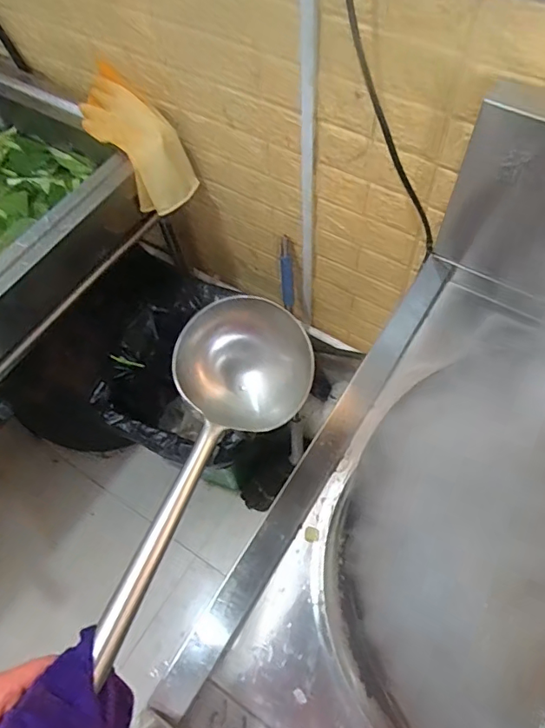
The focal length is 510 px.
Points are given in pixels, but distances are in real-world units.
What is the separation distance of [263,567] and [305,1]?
67.2 cm

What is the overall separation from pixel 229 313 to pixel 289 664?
38.6 centimetres

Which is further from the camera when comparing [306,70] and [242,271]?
[242,271]

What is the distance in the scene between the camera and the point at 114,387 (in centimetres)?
103.5

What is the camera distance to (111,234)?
0.950 metres

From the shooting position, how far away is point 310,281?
1.068 meters

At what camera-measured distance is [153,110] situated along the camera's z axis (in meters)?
0.897

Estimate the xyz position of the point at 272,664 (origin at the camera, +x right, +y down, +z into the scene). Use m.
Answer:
(0.000, 0.328, 0.555)

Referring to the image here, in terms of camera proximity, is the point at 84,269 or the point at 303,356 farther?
the point at 84,269

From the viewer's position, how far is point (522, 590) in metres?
0.435

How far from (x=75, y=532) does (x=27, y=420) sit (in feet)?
1.076

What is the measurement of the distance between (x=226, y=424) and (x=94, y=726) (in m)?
0.233

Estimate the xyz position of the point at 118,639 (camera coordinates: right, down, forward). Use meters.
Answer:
(-0.108, 0.193, 0.356)

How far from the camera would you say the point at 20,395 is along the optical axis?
4.305 ft

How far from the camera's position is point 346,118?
2.390 ft

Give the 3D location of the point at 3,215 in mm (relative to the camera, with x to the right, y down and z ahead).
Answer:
(-505, -279, 951)

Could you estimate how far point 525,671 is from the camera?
15.89 inches

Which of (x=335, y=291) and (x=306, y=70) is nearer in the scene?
(x=306, y=70)

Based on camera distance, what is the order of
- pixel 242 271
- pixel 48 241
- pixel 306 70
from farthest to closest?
1. pixel 242 271
2. pixel 48 241
3. pixel 306 70

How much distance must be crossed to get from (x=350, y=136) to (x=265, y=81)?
15.3cm

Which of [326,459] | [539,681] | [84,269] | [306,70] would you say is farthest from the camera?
[84,269]

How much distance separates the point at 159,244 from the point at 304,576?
82.0 cm

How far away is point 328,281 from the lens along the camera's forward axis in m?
1.045
